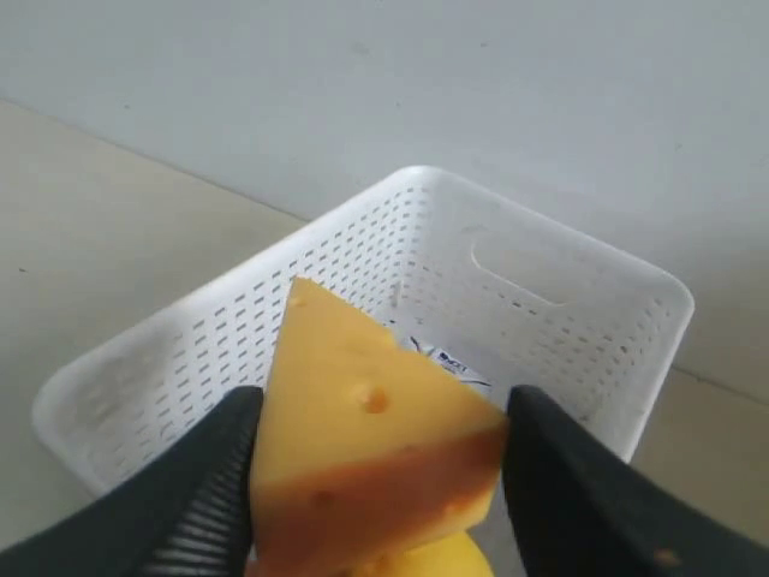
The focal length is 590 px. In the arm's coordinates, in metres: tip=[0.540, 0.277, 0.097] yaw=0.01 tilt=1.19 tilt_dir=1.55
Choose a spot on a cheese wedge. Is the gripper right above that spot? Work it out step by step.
Cheese wedge: pixel (377, 451)
Where the gripper would land: (390, 430)
Error right in the image ≈ -0.004 m
Error up in the image ≈ -0.015 m
Image right, in the arm's axes = (cos(yaw), sin(yaw)) = (cos(0.01), sin(0.01)) = (1.000, 0.010)
Image up, in the arm's axes = (-sin(yaw), cos(yaw)) = (-0.010, 1.000)
Move = error right · image right + error up · image up = -0.004 · (1.000, 0.010) + (-0.015) · (-0.010, 1.000) = (-0.004, -0.015) m
Goal = tip + move = (0.540, 0.277) + (-0.004, -0.015) = (0.536, 0.262) m
Length of the move = √((-0.004)² + (-0.015)²) = 0.016 m
Lined up (within 0.02 m)? 0.016 < 0.02, so yes
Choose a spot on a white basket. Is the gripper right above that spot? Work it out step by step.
White basket: pixel (570, 311)
Where the gripper would land: (390, 430)
Error right in the image ≈ 0.101 m
Error up in the image ≈ 0.131 m
Image right, in the arm's axes = (cos(yaw), sin(yaw)) = (cos(0.01), sin(0.01)) = (1.000, 0.010)
Image up, in the arm's axes = (-sin(yaw), cos(yaw)) = (-0.010, 1.000)
Move = error right · image right + error up · image up = 0.101 · (1.000, 0.010) + 0.131 · (-0.010, 1.000) = (0.100, 0.132) m
Goal = tip + move = (0.540, 0.277) + (0.100, 0.132) = (0.640, 0.409) m
Length of the move = √(0.100² + 0.132²) = 0.166 m
Lined up (within 0.02 m)? 0.166 ≥ 0.02, so no
